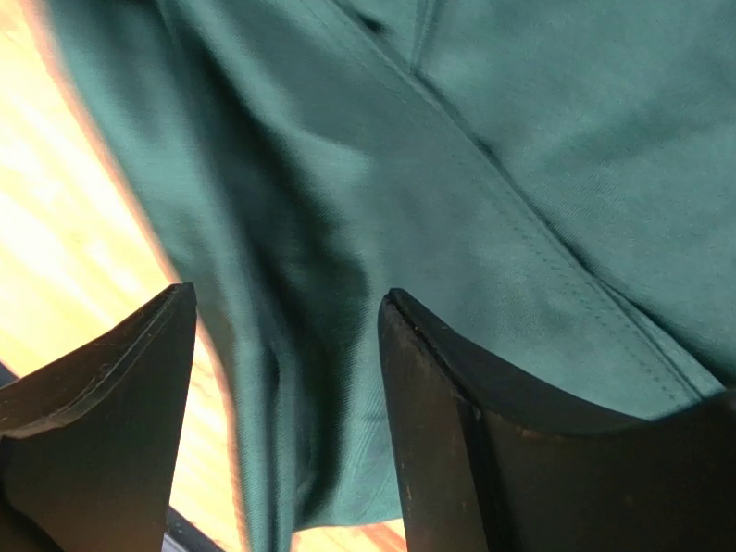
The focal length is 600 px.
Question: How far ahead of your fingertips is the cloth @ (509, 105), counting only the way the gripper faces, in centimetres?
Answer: 5.2 cm

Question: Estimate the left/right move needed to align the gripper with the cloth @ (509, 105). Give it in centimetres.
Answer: 6.3 cm to the right

